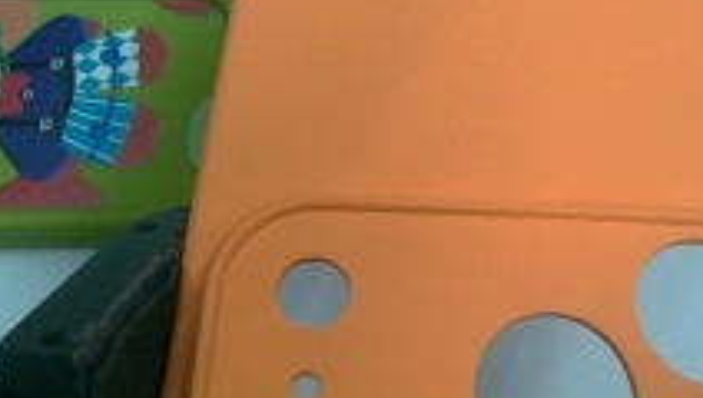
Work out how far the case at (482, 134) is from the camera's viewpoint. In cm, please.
Close to 8 centimetres.

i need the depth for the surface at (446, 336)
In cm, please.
I'd estimate 7 centimetres.

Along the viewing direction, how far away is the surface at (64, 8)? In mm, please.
About 203 millimetres.

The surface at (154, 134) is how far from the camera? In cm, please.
Maybe 19 centimetres.

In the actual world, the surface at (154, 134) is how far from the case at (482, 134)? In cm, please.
Around 12 centimetres, point to point.

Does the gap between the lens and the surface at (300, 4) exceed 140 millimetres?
no

